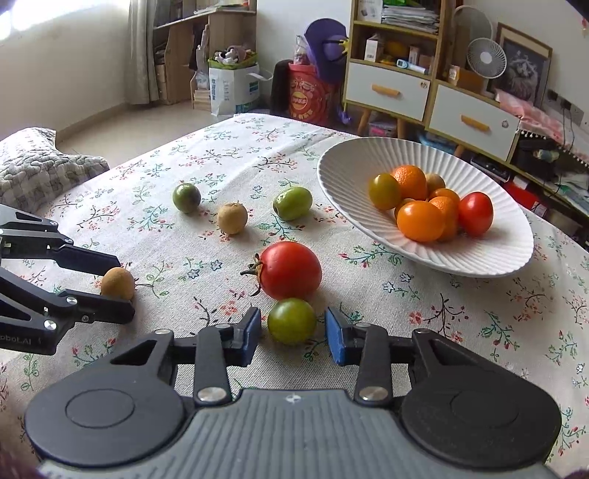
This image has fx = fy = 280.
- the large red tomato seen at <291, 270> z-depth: 15.9 cm
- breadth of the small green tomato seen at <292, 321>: 2.7 cm
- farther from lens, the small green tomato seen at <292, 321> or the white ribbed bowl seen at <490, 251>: the white ribbed bowl
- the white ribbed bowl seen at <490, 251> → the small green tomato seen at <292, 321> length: 16.8 cm
